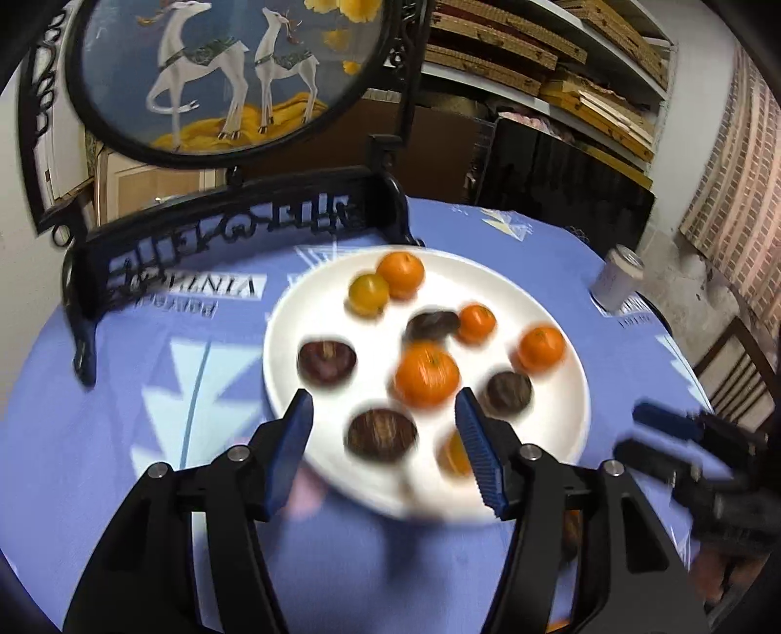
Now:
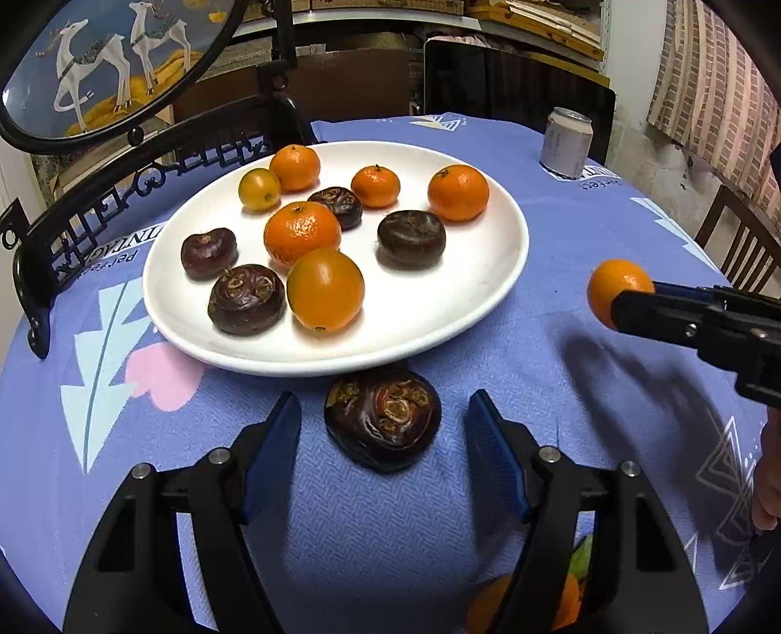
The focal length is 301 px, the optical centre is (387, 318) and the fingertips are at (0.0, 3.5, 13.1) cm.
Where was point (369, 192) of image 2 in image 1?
[470, 329]
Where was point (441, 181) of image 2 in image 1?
[535, 343]
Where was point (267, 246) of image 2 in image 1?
[398, 385]
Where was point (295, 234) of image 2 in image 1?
[427, 386]
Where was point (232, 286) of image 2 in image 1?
[381, 435]
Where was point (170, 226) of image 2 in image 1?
[280, 315]
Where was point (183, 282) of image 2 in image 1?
[296, 382]
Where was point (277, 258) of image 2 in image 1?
[405, 399]
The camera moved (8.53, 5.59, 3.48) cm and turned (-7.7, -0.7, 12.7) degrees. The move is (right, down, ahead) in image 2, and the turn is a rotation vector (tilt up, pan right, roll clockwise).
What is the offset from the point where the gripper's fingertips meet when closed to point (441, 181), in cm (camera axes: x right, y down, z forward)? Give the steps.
Match in image 1: (535, 343)
Lens distortion: too large to triangulate
Depth ≈ 18.9 cm
Right of the camera ≈ 3.7 cm
Down from the camera ≈ -9.4 cm
From the fingertips = (right, down, depth) - fingertips = (3.7, -9.4, 18.9) - (0.0, 3.5, 13.1) = (3.7, -12.9, 5.8) cm
Between the fingers? no
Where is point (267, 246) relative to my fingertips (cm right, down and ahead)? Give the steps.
Match in image 1: (398, 385)
Lens distortion: too large to triangulate
Depth ≈ 15.8 cm
Right of the camera ≈ -6.8 cm
Down from the camera ≈ -4.1 cm
From the fingertips = (right, down, depth) - fingertips = (-6.8, -4.1, 15.8) - (0.0, 3.5, 13.1) = (-6.8, -7.6, 2.7) cm
Between the fingers? no
